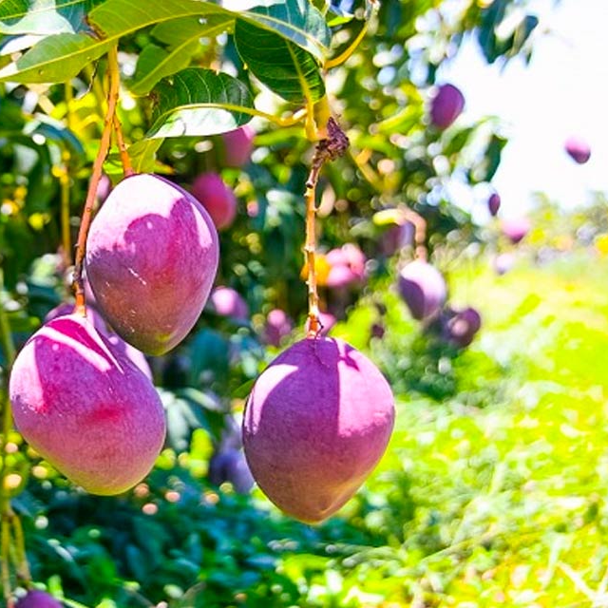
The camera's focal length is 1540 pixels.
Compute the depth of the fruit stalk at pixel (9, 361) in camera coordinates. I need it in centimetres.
139.1 cm.

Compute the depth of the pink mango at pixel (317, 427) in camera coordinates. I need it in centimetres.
90.0 cm.

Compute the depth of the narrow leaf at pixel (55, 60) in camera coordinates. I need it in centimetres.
88.1 cm.

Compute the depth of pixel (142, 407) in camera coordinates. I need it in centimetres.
91.8 cm.

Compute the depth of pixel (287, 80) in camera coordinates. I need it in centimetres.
91.1 cm.

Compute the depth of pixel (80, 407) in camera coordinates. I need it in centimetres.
90.5 cm.

